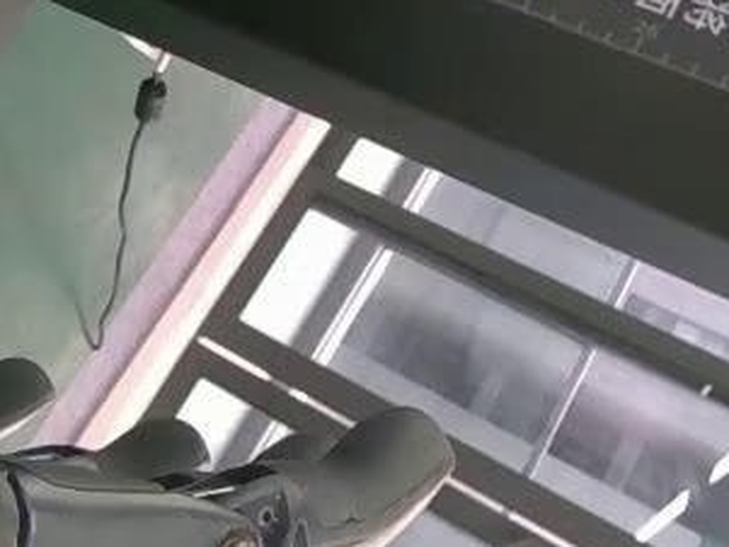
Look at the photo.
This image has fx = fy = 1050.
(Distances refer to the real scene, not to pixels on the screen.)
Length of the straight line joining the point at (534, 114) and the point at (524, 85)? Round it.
0.01 meters.
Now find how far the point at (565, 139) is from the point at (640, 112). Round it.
0.02 meters.
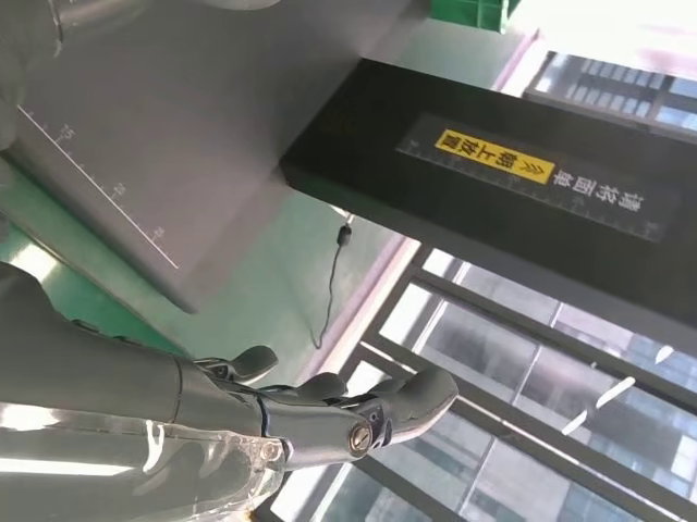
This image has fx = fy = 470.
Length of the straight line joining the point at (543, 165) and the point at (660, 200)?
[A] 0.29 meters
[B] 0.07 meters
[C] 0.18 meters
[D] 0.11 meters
[B] 0.07 meters
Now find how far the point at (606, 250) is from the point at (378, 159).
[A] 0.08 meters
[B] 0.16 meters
[B] 0.16 meters
